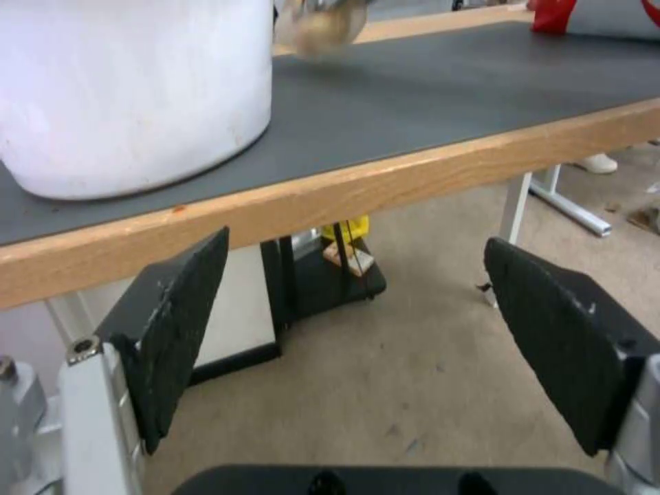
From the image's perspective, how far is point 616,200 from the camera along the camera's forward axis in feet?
5.518

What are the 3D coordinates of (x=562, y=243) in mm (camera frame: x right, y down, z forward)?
(1035, -23, 1468)

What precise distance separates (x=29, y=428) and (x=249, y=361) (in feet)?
3.642

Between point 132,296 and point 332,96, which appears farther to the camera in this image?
point 332,96

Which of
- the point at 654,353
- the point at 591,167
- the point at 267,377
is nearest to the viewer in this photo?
the point at 654,353

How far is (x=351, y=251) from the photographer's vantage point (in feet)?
4.545

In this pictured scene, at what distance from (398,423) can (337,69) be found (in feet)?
2.546

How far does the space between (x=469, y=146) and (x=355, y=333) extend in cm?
100.0

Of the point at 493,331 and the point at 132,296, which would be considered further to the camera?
the point at 493,331

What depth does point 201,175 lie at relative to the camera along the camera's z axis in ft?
0.735

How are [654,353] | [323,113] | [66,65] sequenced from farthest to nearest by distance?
[323,113] → [66,65] → [654,353]

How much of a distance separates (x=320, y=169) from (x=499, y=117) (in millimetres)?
155

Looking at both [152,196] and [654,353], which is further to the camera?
[152,196]

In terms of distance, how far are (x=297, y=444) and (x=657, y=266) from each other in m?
1.503

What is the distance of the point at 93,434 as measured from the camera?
61 mm

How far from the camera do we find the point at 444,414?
956 millimetres

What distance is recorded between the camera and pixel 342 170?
8.72 inches

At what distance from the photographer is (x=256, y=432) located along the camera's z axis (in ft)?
3.199

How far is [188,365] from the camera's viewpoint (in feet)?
0.330

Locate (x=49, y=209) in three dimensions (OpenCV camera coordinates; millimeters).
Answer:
(-176, -19, 209)

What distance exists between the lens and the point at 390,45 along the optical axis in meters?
0.536

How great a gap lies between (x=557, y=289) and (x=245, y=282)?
40.47 inches

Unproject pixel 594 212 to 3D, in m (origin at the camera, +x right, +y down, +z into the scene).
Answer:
(1.307, -0.140, 1.626)
